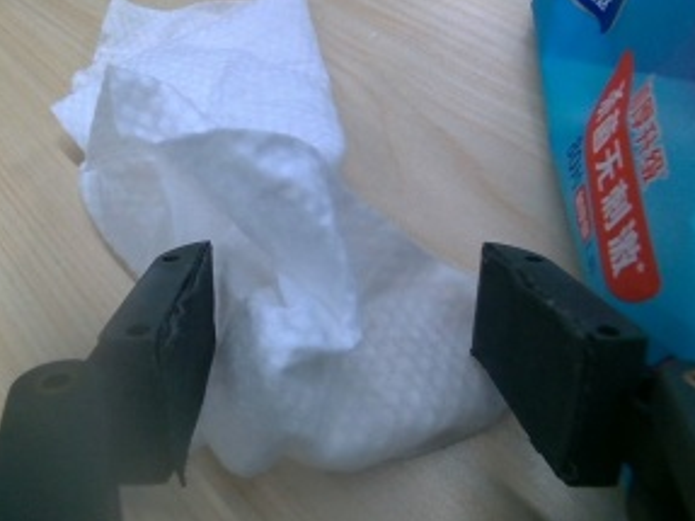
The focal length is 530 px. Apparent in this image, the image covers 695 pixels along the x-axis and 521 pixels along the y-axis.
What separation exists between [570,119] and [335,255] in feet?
0.262

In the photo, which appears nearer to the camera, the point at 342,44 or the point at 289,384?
the point at 289,384

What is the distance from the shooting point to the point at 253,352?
8.3 cm

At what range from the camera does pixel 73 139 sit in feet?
0.472

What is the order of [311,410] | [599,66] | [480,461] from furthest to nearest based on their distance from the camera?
[599,66], [480,461], [311,410]

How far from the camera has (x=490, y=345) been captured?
0.100 metres

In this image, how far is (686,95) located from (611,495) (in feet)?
0.234

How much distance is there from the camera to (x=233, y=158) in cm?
7.2

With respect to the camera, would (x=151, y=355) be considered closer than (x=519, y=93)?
Yes

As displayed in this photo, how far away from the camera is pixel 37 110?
16.7cm

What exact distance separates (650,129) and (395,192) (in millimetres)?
60

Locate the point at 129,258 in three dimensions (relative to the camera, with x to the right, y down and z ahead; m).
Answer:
(-0.056, -0.001, 0.130)

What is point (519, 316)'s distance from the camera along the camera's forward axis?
0.082 meters

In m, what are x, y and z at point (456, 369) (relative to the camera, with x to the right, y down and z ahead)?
(0.021, 0.021, 0.107)

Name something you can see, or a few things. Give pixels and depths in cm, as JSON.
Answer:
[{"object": "crumpled white wipe", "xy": [272, 202], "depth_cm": 8.1}]

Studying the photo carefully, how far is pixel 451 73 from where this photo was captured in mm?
164

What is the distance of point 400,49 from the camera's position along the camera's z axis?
171 millimetres

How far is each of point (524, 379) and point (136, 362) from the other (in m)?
0.056
